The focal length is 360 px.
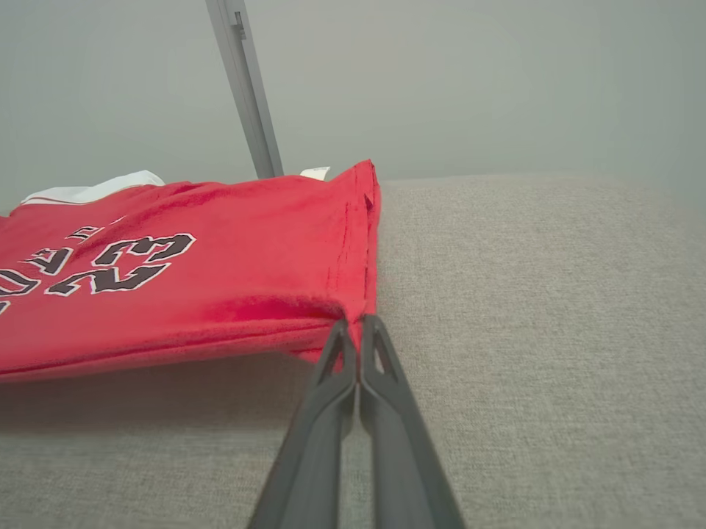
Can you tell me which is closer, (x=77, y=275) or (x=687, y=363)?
(x=687, y=363)

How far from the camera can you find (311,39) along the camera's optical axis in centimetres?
55.1

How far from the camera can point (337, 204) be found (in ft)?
0.863

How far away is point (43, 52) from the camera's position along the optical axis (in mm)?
605

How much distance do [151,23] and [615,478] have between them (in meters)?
0.756

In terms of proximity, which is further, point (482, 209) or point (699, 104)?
point (699, 104)

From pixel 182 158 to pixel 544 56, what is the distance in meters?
0.622

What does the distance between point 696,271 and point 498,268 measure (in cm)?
13.0

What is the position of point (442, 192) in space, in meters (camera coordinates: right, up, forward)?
(0.084, 0.067, 0.346)

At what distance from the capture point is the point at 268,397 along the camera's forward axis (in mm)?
169

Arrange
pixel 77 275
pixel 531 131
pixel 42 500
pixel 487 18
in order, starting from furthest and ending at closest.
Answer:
pixel 531 131 > pixel 487 18 > pixel 77 275 > pixel 42 500

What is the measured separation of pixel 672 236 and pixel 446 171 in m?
0.404

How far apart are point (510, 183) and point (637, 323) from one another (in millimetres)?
197

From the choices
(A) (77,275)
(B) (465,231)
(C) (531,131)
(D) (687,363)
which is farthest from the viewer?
(C) (531,131)

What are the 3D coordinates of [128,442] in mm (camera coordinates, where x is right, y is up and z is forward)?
(-102, -81, 156)

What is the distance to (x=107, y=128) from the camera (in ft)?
2.220

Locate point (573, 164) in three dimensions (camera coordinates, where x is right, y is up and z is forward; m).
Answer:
(0.357, 0.162, 0.595)

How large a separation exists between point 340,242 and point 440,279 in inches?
2.80

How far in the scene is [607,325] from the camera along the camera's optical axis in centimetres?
19.6

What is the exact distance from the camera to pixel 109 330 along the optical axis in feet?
0.547

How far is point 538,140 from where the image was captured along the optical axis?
1.917ft

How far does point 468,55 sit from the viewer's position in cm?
53.2

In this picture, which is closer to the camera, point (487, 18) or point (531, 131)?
point (487, 18)
